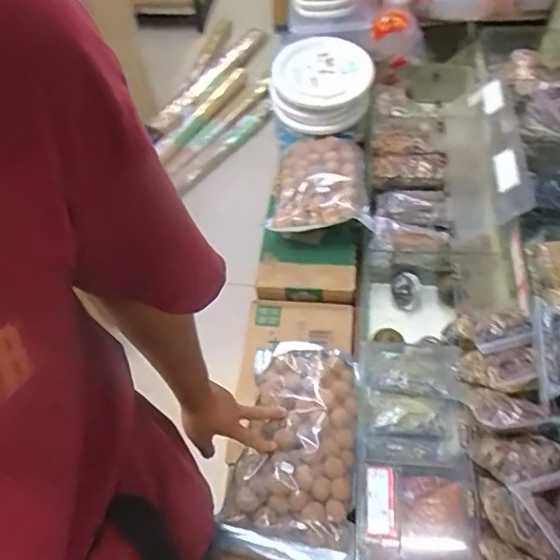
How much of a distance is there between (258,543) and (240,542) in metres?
0.025

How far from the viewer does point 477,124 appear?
3.729 feet

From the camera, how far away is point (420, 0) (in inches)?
52.47

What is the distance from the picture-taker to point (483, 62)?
1.270m

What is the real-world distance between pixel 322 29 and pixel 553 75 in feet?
1.810

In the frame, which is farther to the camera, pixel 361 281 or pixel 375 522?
pixel 361 281

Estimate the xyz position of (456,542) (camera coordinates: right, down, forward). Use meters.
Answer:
(0.236, 0.351, 0.694)

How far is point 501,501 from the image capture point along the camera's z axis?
67.5 cm

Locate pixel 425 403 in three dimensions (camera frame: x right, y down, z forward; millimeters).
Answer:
(230, 195, 827)

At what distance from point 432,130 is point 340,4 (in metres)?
0.368

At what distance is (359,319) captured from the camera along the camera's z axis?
102.0 cm

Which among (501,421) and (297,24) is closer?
(501,421)

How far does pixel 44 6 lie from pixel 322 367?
689 millimetres

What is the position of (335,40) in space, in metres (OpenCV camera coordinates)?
(0.133, -0.567, 1.273)

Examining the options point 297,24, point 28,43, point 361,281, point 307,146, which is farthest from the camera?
point 297,24

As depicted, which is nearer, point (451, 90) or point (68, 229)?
point (68, 229)

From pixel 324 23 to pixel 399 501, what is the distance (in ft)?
3.606

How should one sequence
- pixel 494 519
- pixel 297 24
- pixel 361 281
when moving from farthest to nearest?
pixel 297 24 > pixel 361 281 > pixel 494 519

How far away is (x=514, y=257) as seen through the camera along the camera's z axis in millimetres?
895

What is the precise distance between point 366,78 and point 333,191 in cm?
33.0

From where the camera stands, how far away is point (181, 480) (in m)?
0.550

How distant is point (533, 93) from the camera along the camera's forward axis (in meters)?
1.142

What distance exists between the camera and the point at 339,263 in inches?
41.78
